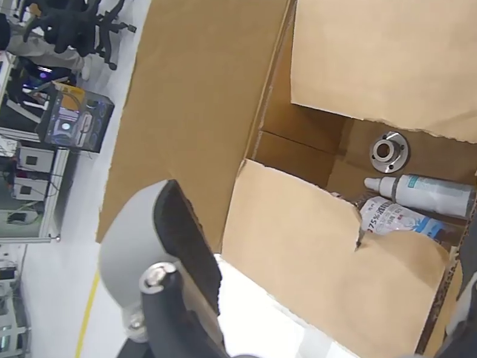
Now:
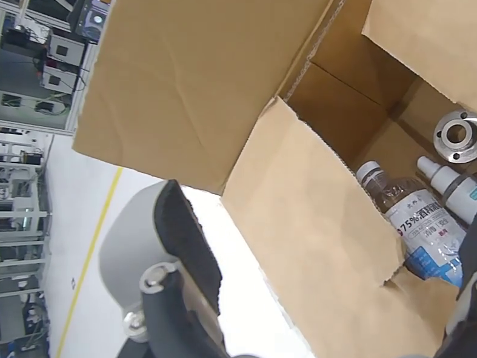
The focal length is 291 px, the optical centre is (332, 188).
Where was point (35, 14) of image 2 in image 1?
[3, 130]
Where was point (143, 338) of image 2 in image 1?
on the gripper
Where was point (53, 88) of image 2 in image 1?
[25, 198]
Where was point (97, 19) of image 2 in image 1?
[65, 126]
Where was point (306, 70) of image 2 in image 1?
[260, 136]
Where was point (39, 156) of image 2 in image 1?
[13, 269]
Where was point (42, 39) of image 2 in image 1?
[10, 153]
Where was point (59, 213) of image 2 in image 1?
[39, 326]
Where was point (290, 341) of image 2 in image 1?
out of view
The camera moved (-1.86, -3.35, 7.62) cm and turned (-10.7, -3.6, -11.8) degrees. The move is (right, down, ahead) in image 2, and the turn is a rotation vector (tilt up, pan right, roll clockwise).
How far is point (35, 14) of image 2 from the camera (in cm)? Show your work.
Same point in image 1: (3, 130)
Lens distortion: too large to triangulate
Depth ≈ 199.8 cm
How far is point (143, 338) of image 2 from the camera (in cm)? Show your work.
Same point in image 1: it moves with the camera, so can't triangulate
Depth ≈ 7.2 cm
